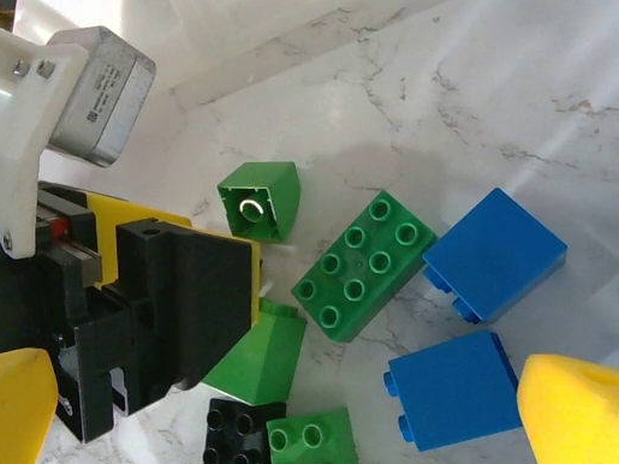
The overall length of the green brick @ x=374, y=257 works out to 0.06 metres.
Depth-wise, of the green cube @ x=262, y=191 and the green brick @ x=374, y=257, the nearer is the green brick.
The breadth of the green brick @ x=374, y=257 is about 0.03 metres.
